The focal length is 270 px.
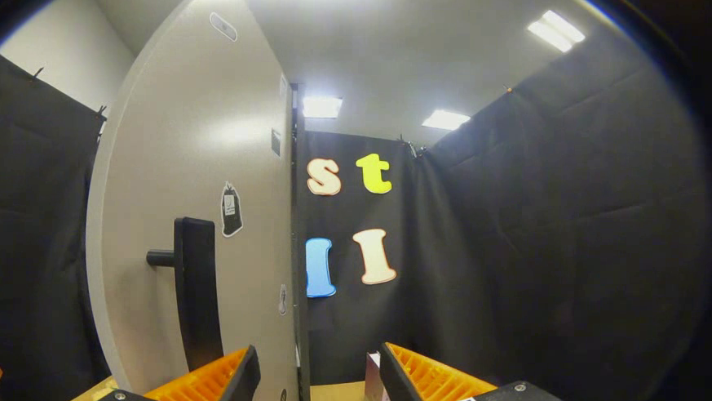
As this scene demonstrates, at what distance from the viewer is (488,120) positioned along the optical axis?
3.123 feet

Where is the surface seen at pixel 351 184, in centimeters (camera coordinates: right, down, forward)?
(-1.9, -9.5, 132.7)

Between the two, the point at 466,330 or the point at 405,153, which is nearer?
the point at 466,330

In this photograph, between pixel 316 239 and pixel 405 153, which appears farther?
pixel 405 153

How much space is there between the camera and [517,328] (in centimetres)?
67.9

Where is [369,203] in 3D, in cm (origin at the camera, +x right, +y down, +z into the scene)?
(7.1, 1.8, 130.7)

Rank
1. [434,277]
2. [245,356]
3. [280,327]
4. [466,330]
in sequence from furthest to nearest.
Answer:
1. [434,277]
2. [466,330]
3. [280,327]
4. [245,356]

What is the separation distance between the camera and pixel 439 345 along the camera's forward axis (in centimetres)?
92.6

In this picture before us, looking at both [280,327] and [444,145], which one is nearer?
[280,327]

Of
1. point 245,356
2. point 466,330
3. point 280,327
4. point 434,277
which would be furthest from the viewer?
point 434,277

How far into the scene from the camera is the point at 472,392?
0.07 meters

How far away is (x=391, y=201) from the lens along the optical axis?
1.36 m

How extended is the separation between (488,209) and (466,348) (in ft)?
2.11

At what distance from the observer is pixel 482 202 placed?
0.98m

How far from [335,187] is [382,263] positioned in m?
0.48

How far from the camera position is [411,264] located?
1210 mm

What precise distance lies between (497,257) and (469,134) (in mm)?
610

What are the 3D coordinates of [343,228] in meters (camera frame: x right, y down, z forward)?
(-0.056, 0.146, 1.202)

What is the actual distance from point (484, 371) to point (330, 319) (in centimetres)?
71.1

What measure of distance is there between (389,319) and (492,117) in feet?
3.58

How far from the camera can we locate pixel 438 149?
1320 mm

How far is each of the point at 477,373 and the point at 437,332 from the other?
28.8cm

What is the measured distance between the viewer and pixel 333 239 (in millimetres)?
1162
